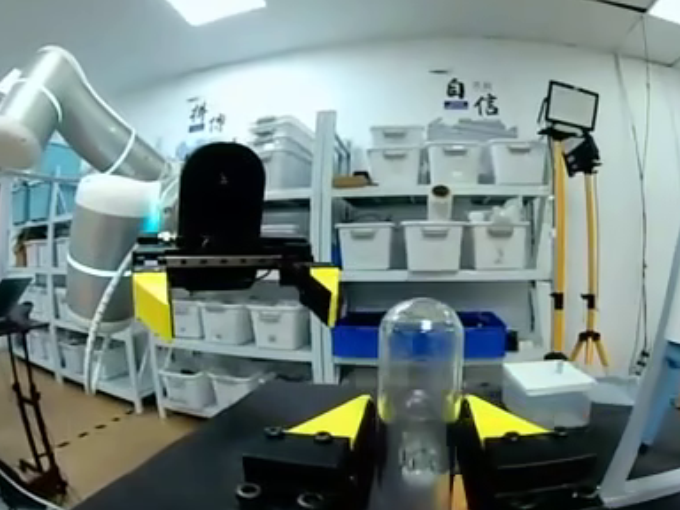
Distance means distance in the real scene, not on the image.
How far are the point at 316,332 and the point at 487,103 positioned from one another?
180.5 centimetres

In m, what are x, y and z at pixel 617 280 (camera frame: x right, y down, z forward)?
(1.773, 0.162, 1.929)

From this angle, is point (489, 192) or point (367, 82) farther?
point (367, 82)

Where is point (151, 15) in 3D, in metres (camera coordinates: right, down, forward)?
(-1.416, -1.622, 1.961)

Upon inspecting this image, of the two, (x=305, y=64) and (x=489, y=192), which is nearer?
(x=489, y=192)

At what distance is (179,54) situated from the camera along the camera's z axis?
8.278ft

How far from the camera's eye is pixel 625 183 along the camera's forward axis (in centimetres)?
193.8

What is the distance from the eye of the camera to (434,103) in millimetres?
2295

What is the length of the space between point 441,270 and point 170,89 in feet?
9.23

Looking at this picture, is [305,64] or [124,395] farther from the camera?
[305,64]

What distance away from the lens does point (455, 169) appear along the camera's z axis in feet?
5.83

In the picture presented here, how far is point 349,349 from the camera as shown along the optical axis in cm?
178.7

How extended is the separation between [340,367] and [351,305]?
0.46m

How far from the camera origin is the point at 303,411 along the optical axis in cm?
54.3

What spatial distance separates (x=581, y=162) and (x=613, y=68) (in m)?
1.18

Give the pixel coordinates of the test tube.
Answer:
(420, 385)

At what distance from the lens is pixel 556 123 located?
141.9 centimetres

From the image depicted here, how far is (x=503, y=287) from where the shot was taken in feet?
7.00
